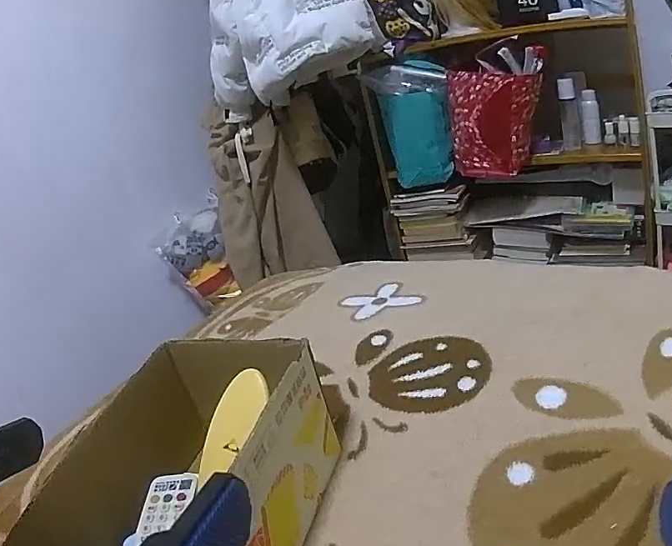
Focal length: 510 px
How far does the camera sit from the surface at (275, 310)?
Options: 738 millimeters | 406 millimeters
738 millimeters
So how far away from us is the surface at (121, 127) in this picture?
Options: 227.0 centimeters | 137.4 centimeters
137.4 centimeters
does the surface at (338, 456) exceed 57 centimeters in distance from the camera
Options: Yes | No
No
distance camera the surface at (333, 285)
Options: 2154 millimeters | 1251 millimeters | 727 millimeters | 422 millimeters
727 millimeters
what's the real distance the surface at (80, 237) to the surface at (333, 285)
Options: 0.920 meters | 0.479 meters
0.920 meters
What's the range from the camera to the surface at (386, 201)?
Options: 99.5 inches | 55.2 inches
55.2 inches
